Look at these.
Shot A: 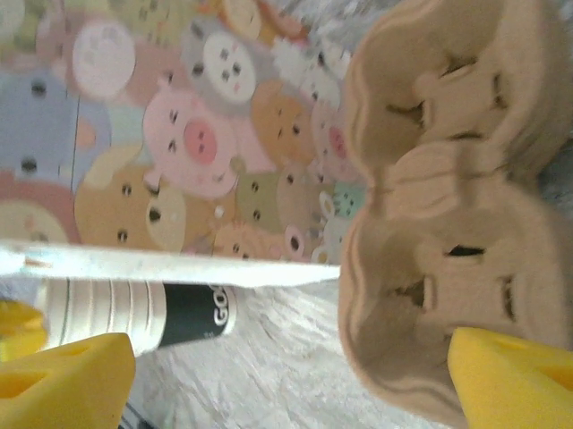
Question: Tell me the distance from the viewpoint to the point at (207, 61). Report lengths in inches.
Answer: 8.4

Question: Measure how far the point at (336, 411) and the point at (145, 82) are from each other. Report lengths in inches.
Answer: 11.1

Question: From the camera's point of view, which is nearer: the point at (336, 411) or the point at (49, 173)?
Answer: point at (49, 173)

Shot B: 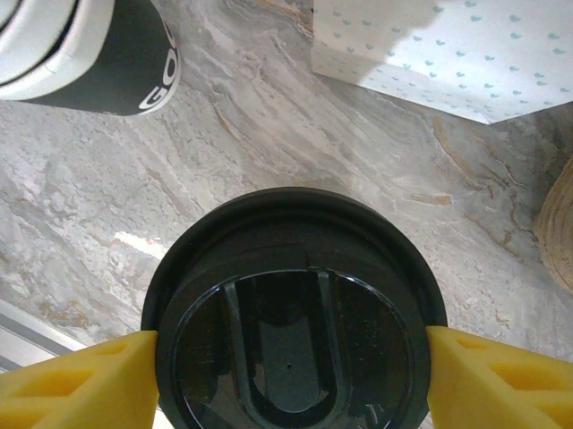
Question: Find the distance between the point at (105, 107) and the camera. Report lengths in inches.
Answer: 6.9

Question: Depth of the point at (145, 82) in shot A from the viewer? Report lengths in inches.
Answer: 7.2

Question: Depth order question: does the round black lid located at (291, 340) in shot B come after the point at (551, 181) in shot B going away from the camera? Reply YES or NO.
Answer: NO

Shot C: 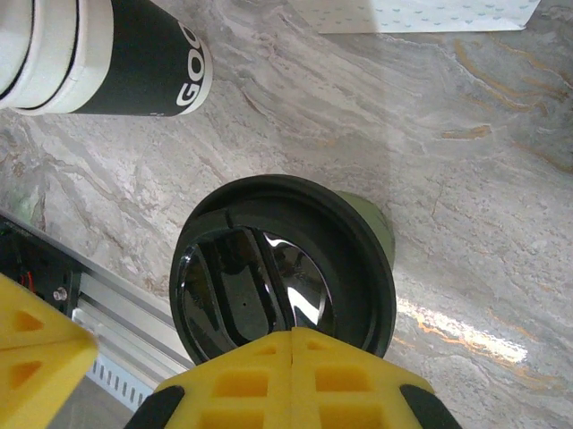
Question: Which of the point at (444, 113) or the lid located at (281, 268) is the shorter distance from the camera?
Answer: lid located at (281, 268)

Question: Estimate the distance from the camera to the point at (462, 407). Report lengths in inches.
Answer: 8.3

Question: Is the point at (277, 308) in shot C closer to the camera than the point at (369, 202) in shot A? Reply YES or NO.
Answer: YES

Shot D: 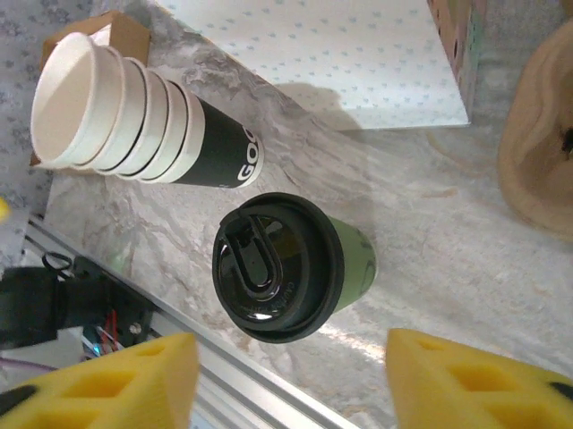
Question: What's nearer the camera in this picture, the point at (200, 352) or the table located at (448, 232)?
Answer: table located at (448, 232)

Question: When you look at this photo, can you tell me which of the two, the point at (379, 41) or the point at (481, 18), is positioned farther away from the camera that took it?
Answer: point at (481, 18)

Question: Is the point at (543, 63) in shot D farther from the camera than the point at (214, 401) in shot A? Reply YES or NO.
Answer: NO

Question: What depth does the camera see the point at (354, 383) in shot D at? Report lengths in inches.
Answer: 11.3

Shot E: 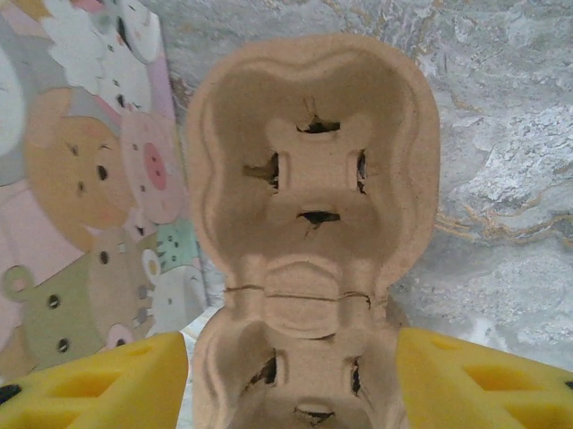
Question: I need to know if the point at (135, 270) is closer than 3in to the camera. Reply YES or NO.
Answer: NO

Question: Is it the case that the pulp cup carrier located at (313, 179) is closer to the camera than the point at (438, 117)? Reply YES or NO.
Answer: NO

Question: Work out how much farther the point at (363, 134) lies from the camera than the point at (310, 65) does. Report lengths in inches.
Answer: 1.3

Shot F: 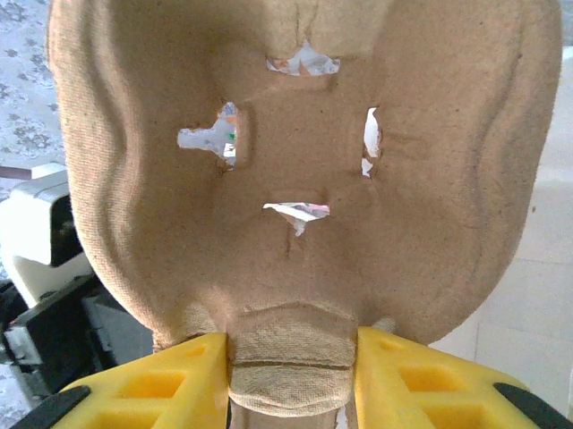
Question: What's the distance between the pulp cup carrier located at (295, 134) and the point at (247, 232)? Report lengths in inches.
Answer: 1.5

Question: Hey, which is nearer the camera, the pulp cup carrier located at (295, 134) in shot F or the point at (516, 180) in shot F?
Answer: point at (516, 180) in shot F

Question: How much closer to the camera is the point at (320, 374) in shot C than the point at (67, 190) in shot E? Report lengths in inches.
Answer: 2.9

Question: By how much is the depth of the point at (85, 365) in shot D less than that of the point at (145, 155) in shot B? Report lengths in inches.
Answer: 6.1

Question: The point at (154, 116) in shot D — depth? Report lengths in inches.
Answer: 9.4

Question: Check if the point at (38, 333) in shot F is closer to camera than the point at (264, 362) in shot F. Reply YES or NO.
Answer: NO

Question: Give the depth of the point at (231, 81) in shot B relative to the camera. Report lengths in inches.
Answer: 8.6

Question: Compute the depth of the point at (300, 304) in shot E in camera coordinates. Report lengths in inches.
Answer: 5.8

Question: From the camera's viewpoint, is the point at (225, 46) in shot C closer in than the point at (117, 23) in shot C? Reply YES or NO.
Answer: NO

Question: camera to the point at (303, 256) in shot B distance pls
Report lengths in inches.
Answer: 3.1

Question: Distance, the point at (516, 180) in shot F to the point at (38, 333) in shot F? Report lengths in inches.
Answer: 8.3

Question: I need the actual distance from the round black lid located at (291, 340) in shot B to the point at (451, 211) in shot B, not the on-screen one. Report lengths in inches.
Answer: 6.6

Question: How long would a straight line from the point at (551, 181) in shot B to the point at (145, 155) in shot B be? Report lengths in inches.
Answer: 10.0

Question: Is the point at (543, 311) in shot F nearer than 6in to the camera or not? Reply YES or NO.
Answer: NO

